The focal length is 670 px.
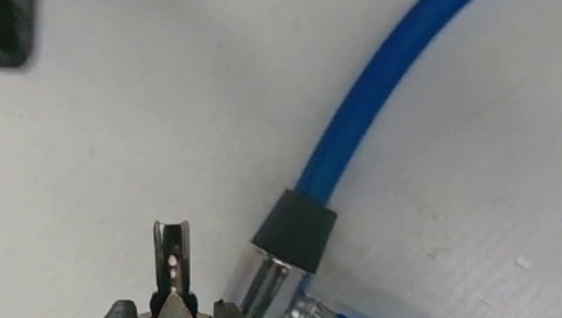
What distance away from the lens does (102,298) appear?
244 mm

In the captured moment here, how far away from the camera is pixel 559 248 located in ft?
0.725

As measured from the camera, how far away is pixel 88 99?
0.248m

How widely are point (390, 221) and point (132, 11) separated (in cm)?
12.0

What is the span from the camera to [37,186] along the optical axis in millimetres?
250

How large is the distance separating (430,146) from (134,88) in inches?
4.21

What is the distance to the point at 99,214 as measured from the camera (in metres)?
0.245

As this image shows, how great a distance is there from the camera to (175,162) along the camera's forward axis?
24.2 centimetres

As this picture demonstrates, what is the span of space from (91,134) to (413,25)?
4.72 inches

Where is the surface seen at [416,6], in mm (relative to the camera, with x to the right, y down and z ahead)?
(41, -47, 222)

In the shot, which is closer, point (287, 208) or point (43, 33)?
point (287, 208)

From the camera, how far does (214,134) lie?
240 millimetres

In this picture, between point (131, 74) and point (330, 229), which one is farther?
point (131, 74)

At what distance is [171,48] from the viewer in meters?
0.245

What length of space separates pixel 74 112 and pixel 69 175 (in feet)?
0.079

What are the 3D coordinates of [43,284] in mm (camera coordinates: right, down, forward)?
(-93, 49, 248)

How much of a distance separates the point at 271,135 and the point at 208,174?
0.087 feet

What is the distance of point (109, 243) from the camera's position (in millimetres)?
244

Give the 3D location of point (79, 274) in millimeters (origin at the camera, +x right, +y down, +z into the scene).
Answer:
(-78, 44, 246)

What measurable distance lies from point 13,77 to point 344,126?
13.1 centimetres

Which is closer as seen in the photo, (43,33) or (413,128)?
(413,128)
